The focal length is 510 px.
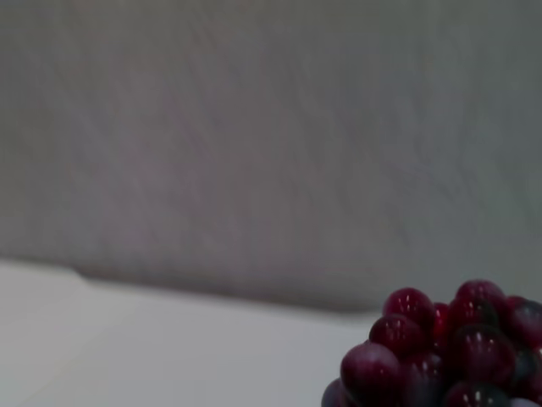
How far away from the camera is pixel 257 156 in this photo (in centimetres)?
56.7

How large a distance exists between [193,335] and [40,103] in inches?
13.18

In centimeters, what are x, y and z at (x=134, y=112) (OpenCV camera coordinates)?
(-16.4, -10.7, 59.5)

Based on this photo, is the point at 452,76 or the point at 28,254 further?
the point at 28,254

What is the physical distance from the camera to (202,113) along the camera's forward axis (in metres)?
0.571

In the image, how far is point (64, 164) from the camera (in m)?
0.642

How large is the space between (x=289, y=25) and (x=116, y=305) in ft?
1.260

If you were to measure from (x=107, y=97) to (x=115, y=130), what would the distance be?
3.8cm

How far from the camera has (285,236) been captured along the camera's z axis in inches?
23.09

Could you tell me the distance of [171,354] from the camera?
0.524 m

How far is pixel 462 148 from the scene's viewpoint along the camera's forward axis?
1.644 feet

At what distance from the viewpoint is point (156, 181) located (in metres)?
0.614

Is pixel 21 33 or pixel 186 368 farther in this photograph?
pixel 21 33

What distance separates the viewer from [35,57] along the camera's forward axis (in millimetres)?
609

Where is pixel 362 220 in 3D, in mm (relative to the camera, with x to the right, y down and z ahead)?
(93, 17, 553)

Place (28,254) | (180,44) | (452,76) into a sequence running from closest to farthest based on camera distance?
(452,76) → (180,44) → (28,254)

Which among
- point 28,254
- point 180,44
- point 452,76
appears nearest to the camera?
point 452,76

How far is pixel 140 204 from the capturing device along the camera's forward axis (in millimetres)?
630

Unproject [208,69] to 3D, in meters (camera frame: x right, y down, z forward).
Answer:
(-0.073, -0.145, 0.555)

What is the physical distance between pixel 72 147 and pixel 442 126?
431 millimetres

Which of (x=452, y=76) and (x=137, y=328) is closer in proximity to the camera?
(x=452, y=76)

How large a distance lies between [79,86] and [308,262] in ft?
1.106

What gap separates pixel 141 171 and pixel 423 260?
0.340 meters
